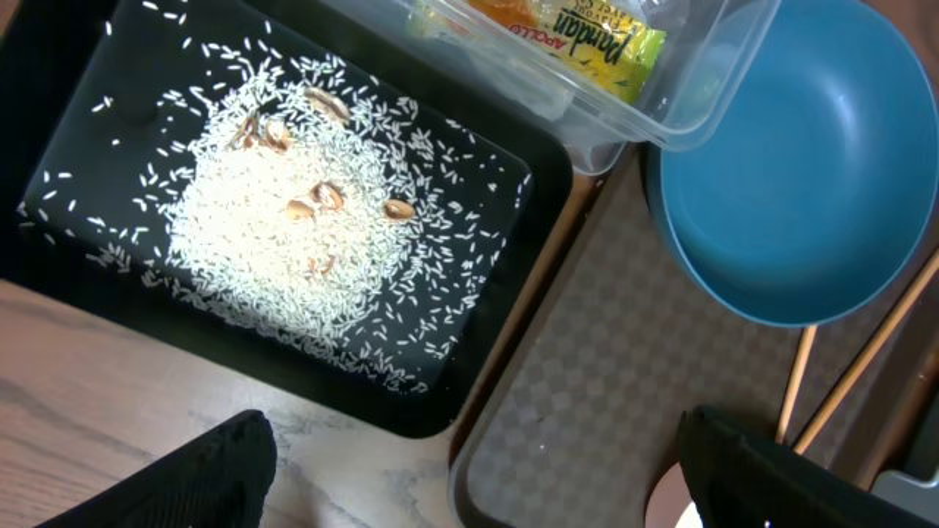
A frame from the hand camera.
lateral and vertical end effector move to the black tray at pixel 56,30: left: 20.4 cm and up: 7.4 cm
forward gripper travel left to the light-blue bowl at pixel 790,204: 25.5 cm
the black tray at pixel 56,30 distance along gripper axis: 18.7 cm
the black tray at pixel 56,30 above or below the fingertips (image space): above
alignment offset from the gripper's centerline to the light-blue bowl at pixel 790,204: right: 22.8 cm and down: 3.8 cm
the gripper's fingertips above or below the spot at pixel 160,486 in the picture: above
